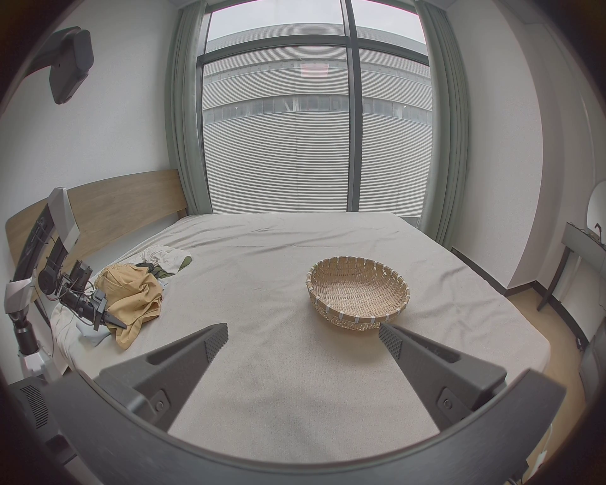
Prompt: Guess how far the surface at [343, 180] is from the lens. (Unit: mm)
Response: 1416 mm

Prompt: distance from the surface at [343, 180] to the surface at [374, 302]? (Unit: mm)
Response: 1241 mm

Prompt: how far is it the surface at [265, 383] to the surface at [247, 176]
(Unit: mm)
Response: 1503 mm

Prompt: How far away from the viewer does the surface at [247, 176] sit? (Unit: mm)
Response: 1391 mm

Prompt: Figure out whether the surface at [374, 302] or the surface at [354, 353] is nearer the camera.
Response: the surface at [354, 353]

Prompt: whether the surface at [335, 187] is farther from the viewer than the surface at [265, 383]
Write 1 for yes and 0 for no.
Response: 1

